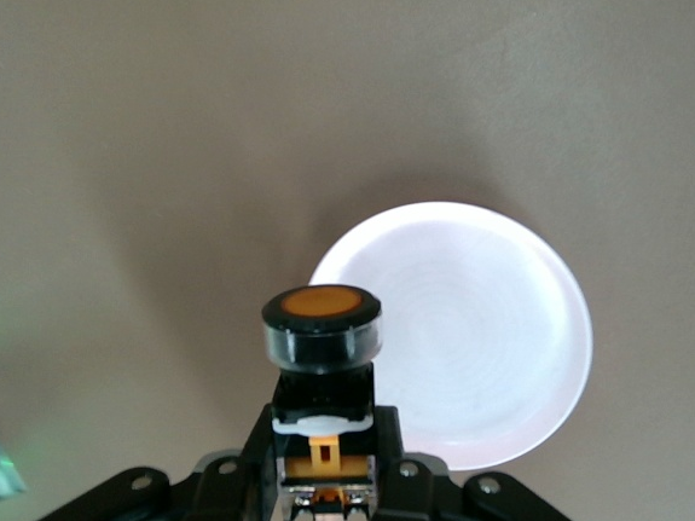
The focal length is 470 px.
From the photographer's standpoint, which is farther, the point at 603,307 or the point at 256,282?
the point at 256,282

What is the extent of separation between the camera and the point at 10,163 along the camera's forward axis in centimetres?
37.9

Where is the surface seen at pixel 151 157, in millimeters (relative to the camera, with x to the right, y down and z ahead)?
(-142, -75, 345)

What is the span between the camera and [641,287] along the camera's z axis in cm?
27.7

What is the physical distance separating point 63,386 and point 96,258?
13.1 centimetres

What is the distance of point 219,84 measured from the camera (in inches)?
12.53

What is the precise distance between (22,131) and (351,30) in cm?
27.0

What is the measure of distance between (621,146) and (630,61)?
46mm

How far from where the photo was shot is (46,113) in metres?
0.360

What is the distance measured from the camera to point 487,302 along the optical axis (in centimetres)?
30.0

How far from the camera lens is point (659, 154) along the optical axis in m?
0.258

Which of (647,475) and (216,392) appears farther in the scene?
(216,392)

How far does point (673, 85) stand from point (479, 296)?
0.161 meters

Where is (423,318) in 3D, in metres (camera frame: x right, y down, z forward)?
(0.052, 0.039, 0.314)

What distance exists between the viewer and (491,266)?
0.293 metres

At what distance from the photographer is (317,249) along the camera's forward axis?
0.327 metres

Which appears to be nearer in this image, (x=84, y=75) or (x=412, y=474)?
(x=412, y=474)

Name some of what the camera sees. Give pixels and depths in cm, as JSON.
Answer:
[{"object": "orange switch", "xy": [322, 336], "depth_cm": 12.3}]
